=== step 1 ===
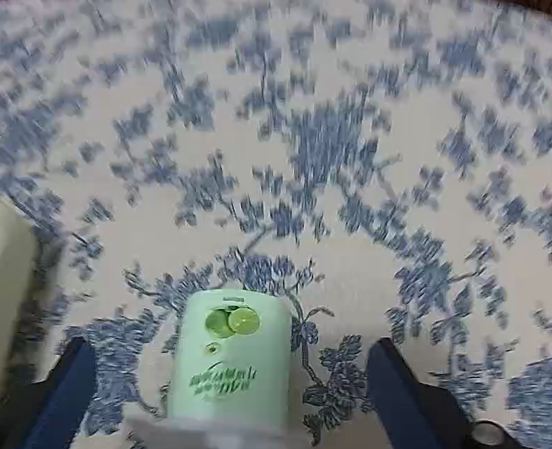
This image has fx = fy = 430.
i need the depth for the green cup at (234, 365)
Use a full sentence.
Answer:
The distance between the lens and the green cup at (234, 365) is 0.147 meters.
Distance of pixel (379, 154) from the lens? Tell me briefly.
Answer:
Measured from the camera, pixel (379, 154) is 0.277 meters away.
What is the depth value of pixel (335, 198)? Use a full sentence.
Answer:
Seen from the camera, pixel (335, 198) lies at a depth of 0.254 meters.
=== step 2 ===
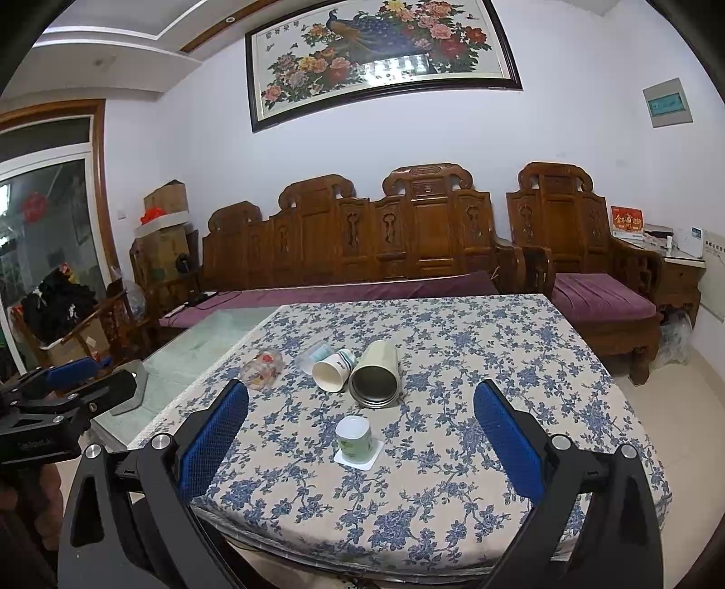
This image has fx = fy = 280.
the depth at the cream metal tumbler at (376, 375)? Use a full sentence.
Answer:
Measured from the camera, the cream metal tumbler at (376, 375) is 0.501 meters away.
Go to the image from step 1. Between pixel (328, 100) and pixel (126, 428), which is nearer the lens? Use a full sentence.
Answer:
Of pixel (328, 100) and pixel (126, 428), the one nearer the lens is pixel (126, 428).
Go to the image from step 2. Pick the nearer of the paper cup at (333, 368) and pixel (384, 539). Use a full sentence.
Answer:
Between the paper cup at (333, 368) and pixel (384, 539), the one that comes first in depth is pixel (384, 539).
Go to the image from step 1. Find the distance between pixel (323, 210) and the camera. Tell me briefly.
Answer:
The camera depth at pixel (323, 210) is 0.249 meters.
